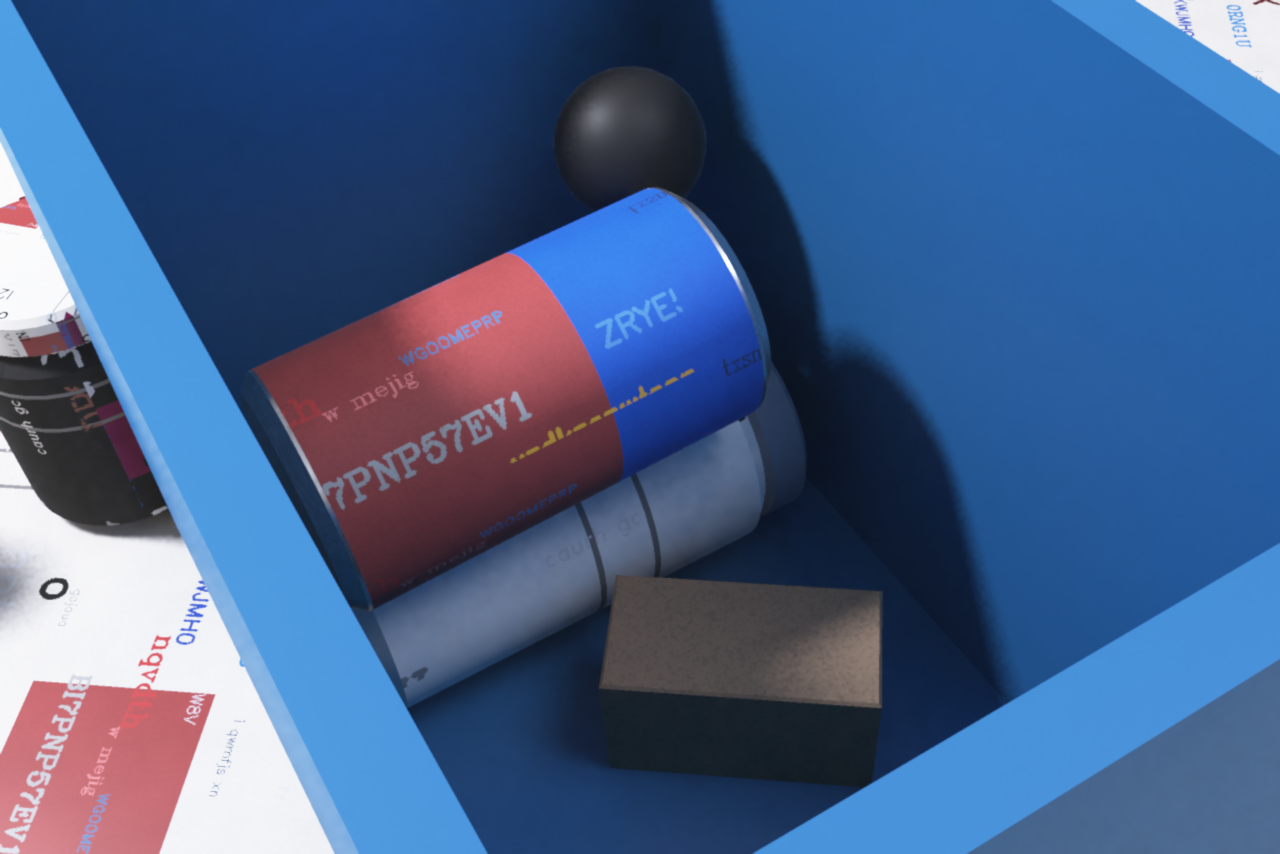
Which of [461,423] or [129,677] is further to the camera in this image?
[129,677]

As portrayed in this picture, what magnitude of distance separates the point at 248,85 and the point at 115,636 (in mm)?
186

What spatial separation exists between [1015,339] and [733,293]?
6.9 centimetres

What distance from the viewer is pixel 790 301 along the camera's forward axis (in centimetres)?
44.9

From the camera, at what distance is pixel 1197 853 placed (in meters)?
0.234

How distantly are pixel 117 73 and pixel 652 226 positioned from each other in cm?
13.8

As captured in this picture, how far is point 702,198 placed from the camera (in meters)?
0.475

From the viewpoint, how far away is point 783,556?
18.62 inches

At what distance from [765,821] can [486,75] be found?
0.739 ft

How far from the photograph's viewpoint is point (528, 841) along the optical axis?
0.412m

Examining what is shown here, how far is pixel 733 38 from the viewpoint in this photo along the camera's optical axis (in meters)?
0.412

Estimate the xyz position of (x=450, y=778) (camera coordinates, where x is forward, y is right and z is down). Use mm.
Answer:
(427, -54, 101)

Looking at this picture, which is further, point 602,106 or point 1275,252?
point 602,106

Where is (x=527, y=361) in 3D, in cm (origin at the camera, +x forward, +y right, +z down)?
(35.1, -2.7, -1.5)

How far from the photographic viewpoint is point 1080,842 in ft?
0.642

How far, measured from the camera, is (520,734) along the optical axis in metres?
0.435

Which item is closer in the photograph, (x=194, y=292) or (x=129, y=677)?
(x=194, y=292)

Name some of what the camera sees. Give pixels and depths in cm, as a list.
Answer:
- box (743, 680): 39.2 cm
